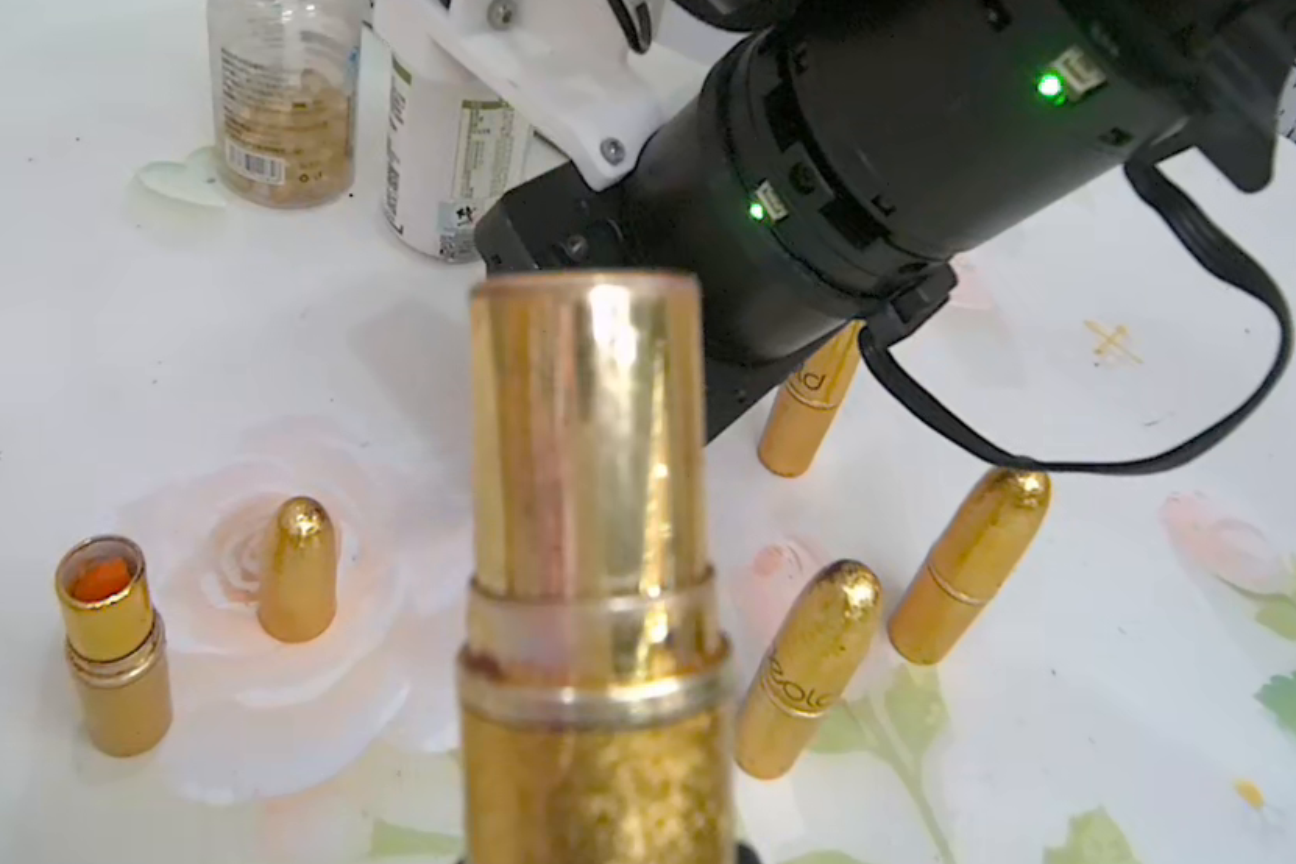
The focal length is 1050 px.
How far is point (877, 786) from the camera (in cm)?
27.8
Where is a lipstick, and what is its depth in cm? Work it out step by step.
Position in the image: (599, 652)
Edge pixels: (465, 771), (728, 761)
Size in pixels = sqrt((728 - 465)^2 + (771 - 761)^2) = 263 px
Real size ≈ 1.7 cm
Distance from the camera = focal length * real size / size in pixels = 1050 * 1.7 / 263 = 6.8 cm
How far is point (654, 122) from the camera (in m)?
0.244
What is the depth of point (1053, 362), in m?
0.414
